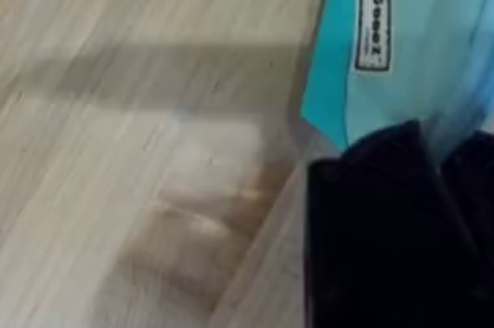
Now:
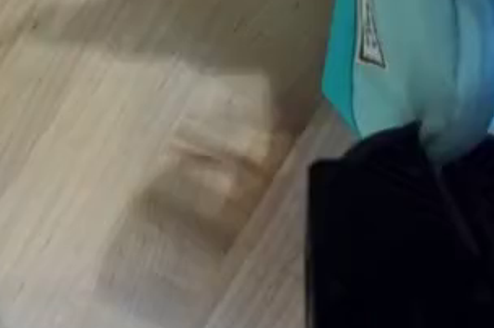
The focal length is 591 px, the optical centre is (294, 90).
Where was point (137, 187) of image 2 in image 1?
[122, 251]
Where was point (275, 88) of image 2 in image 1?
[255, 145]
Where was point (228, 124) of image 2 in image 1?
[209, 183]
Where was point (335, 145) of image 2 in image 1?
hidden
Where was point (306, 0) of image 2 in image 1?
[280, 60]
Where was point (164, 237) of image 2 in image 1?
[151, 300]
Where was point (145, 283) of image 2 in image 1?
out of view
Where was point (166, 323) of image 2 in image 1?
out of view
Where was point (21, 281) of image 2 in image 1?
out of view
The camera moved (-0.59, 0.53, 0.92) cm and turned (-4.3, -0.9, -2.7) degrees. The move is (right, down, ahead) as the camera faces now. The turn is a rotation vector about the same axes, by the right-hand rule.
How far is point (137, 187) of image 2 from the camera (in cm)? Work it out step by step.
Match in image 1: (122, 251)
Lens distortion: small
With the camera's turn undone = (122, 251) rotated by (4.3, 0.9, 2.7) degrees = (129, 196)
Parallax in y = 196 - 187 = 9 px, too small to triangulate
Depth: about 24.8 cm
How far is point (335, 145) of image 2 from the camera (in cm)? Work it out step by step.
Match in image 1: hidden, so can't triangulate
Depth: about 25.5 cm
